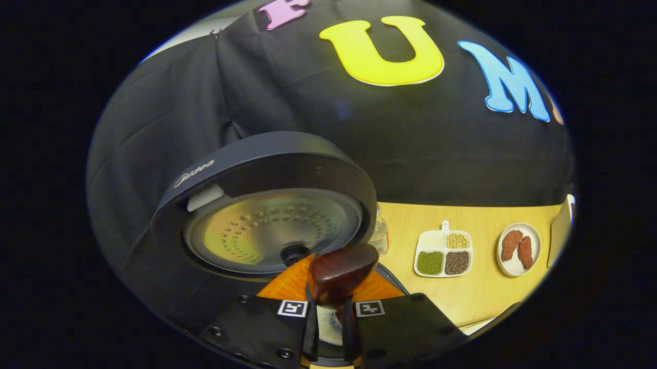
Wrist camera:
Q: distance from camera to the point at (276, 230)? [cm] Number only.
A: 15.8
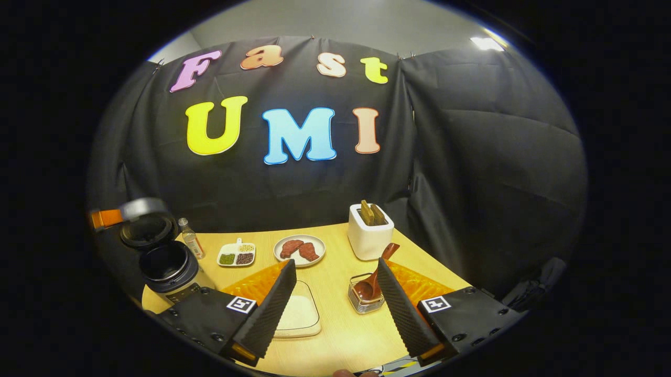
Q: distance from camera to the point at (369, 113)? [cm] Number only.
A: 89.8
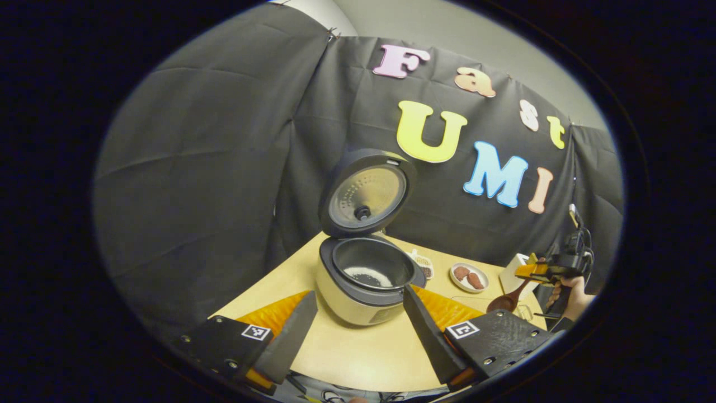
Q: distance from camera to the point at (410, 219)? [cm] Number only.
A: 91.0
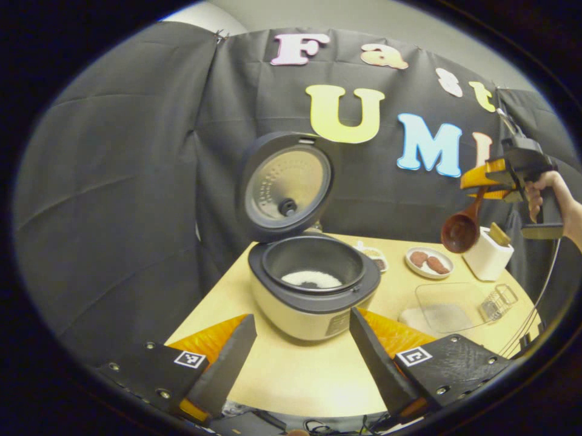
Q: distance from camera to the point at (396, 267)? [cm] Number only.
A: 62.5
